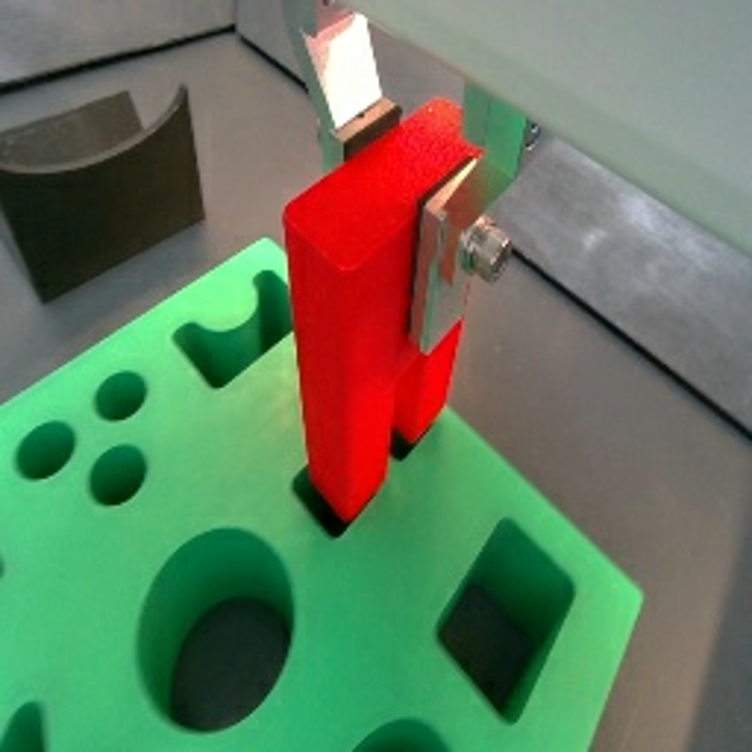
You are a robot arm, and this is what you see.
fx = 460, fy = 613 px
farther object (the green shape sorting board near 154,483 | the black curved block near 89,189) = The black curved block
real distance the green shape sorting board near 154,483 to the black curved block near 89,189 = 17.7 cm
